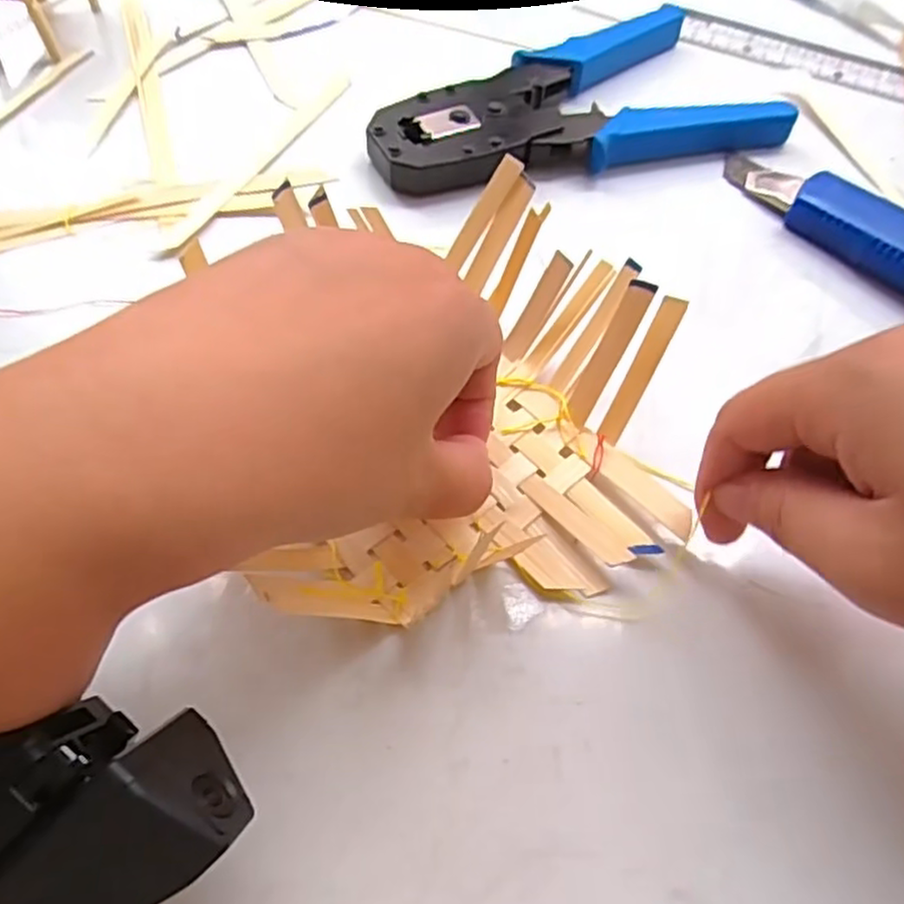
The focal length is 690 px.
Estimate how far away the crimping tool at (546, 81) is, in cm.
32.8
